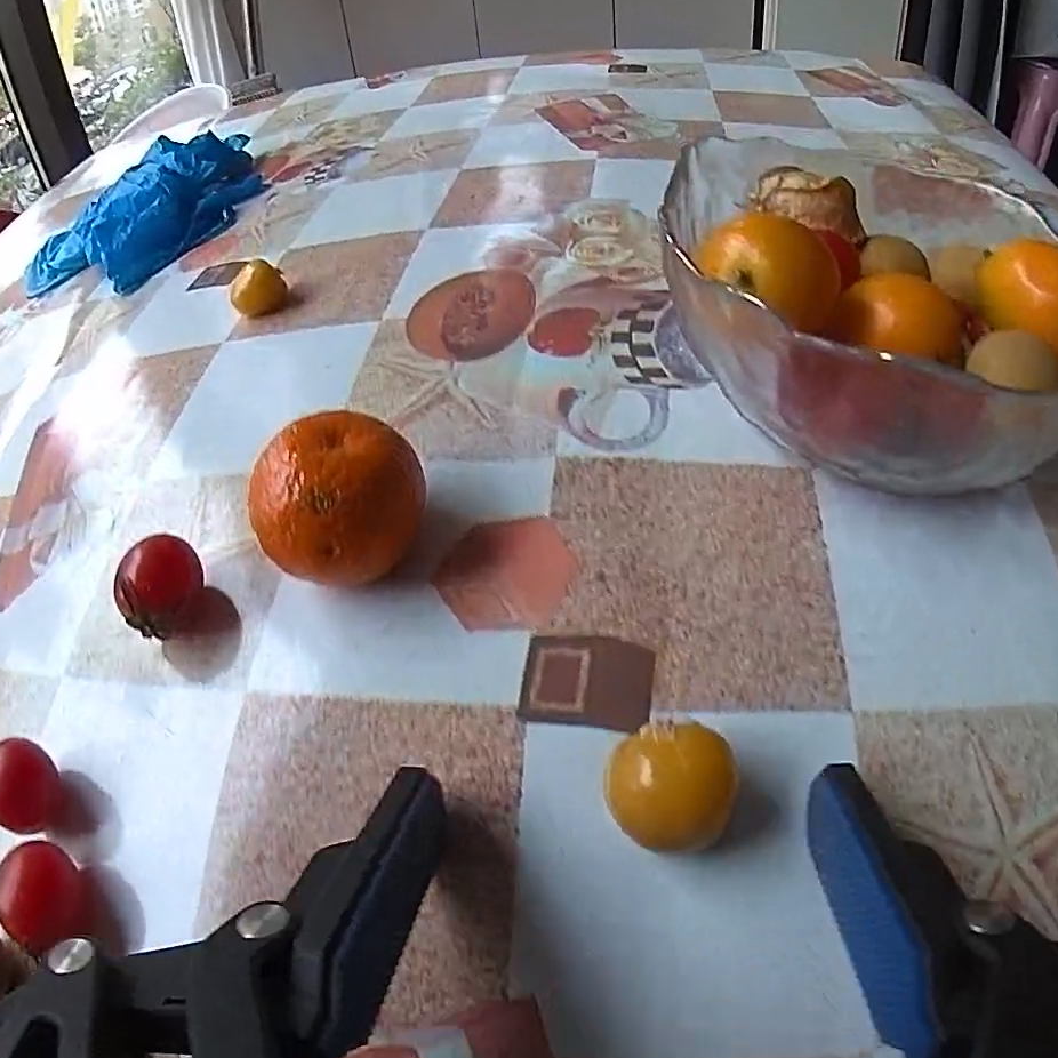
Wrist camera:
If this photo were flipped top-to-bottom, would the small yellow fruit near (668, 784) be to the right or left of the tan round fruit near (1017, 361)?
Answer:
Left
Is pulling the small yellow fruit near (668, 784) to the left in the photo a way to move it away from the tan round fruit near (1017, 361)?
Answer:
Yes
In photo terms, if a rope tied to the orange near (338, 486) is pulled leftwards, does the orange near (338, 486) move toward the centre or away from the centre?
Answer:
Away from the centre
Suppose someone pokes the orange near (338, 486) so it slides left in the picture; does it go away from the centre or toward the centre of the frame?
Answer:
Away from the centre
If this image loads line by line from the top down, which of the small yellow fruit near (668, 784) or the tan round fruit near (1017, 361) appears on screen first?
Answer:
The tan round fruit
